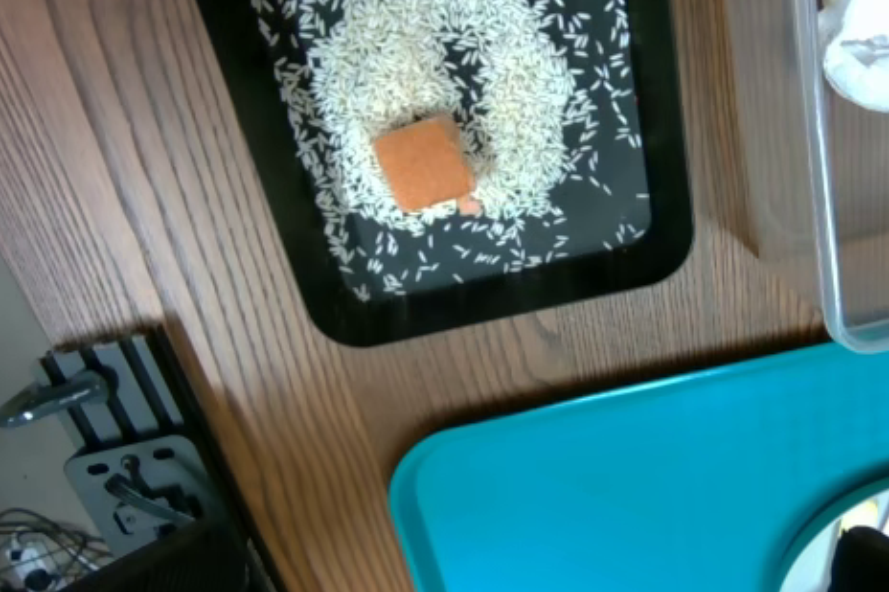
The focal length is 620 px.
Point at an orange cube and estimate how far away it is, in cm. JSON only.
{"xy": [418, 154], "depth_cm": 28.1}
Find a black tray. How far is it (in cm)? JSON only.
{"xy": [364, 324], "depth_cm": 32.5}
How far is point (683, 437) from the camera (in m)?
0.381
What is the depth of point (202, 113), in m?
0.292
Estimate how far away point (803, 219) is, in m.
0.260
